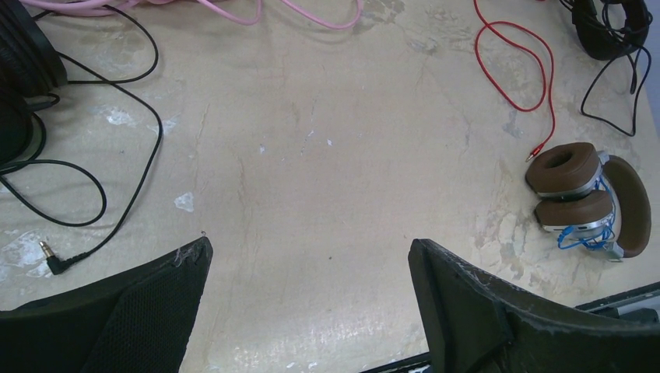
| gripper approach distance the brown headphones located at (x=576, y=211) | 0.161 meters. |
| the brown headphones located at (x=576, y=211) left-right offset from the gripper axis | Right: 0.291 meters. |
